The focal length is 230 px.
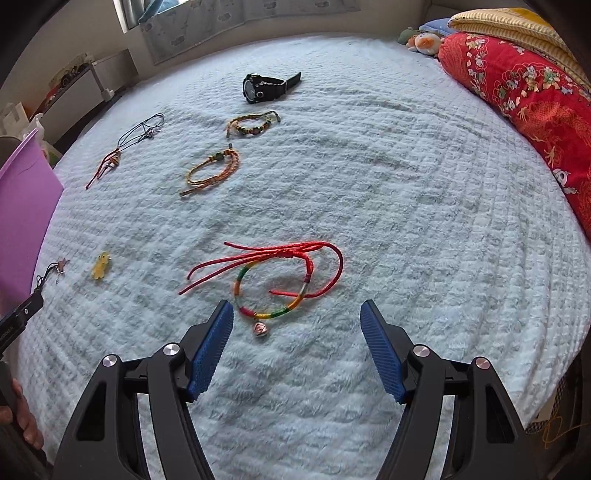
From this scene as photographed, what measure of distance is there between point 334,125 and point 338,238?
0.514 feet

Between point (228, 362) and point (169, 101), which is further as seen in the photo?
point (169, 101)

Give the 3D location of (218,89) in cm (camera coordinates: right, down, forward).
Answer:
(-16.3, -33.8, 36.3)

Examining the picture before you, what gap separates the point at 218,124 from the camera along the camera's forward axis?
262 millimetres

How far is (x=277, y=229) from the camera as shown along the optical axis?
16.8 cm

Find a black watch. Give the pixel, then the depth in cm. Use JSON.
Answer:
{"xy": [266, 86], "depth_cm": 27.7}

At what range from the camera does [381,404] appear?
101mm

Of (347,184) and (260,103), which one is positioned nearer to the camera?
(347,184)

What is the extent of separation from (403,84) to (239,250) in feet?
1.452

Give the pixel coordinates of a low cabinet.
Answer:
(79, 88)

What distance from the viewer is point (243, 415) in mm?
106

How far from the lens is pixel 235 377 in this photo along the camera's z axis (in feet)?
0.387

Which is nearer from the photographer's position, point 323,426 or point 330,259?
point 323,426

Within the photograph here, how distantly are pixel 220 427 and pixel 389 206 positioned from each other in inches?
7.88

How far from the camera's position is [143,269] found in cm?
16.1

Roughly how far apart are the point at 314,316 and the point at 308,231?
62 millimetres

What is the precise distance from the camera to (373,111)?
25.4 centimetres

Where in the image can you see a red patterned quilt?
[524, 107]

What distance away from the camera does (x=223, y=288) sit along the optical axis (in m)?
0.146

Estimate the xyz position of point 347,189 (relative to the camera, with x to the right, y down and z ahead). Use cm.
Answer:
(4.2, -5.2, 18.2)
